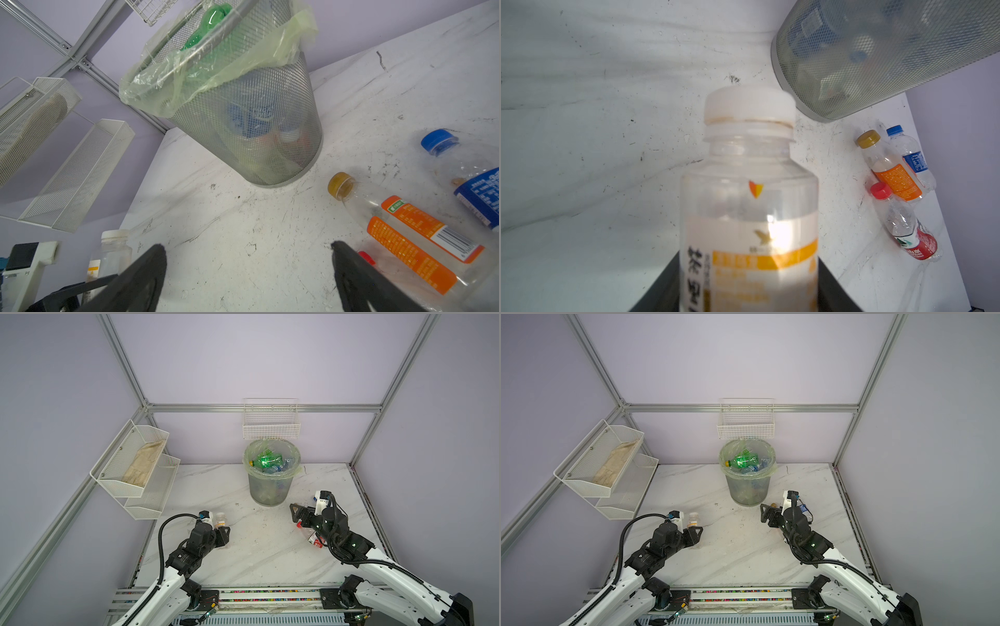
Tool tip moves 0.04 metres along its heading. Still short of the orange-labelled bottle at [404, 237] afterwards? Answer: yes
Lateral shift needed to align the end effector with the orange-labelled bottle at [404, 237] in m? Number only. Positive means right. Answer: 0.170
